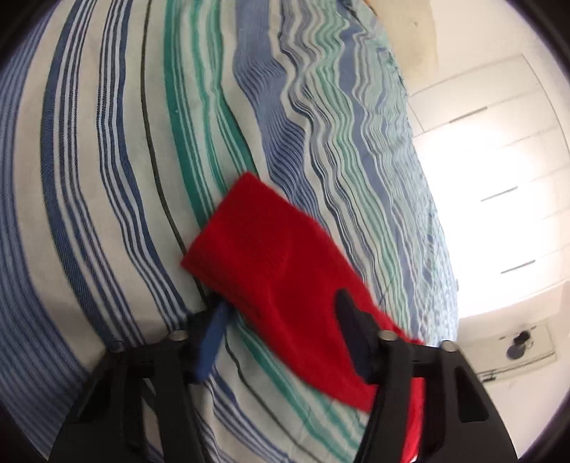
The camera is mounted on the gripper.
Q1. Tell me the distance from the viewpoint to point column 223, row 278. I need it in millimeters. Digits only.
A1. 91

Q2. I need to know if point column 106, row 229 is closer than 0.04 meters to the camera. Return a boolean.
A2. false

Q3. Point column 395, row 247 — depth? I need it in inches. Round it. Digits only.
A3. 11

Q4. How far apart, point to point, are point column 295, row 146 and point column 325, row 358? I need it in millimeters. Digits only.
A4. 149

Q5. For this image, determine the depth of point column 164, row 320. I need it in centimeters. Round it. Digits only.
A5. 7

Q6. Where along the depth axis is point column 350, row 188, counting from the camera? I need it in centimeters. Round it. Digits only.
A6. 22

